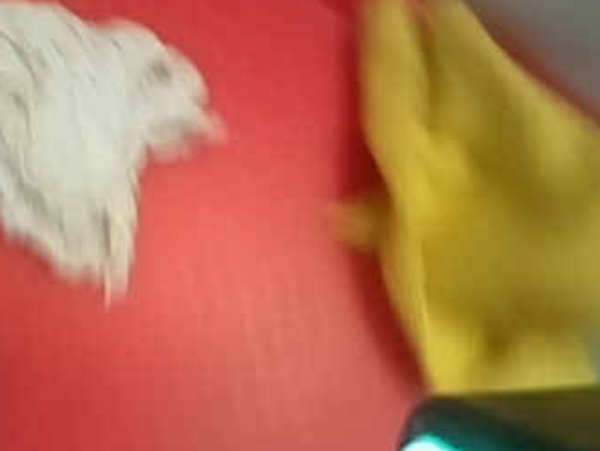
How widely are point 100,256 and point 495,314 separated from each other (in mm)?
162

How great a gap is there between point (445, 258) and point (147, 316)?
12.4 cm

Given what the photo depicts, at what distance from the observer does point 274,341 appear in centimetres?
24.1

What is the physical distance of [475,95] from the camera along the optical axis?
25.5 cm

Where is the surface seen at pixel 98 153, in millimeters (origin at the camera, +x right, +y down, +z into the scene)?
(-77, -29, 226)

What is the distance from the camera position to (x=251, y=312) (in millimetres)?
240

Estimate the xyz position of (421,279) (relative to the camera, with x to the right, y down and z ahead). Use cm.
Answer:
(4.9, 2.2, 25.2)

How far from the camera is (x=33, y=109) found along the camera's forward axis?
217mm

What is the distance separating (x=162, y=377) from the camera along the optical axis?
0.226m

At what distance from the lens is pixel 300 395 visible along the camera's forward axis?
0.241 m

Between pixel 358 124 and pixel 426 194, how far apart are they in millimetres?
41

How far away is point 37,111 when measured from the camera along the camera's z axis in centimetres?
21.7

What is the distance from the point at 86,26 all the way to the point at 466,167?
16.5 centimetres

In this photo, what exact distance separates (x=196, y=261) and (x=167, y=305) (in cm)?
2.1

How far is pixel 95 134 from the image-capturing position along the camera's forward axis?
0.226m

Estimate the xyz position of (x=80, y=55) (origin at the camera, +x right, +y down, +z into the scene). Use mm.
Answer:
(-85, -68, 228)

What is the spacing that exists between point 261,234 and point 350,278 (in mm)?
41

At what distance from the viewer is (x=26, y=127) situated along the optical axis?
0.706 feet
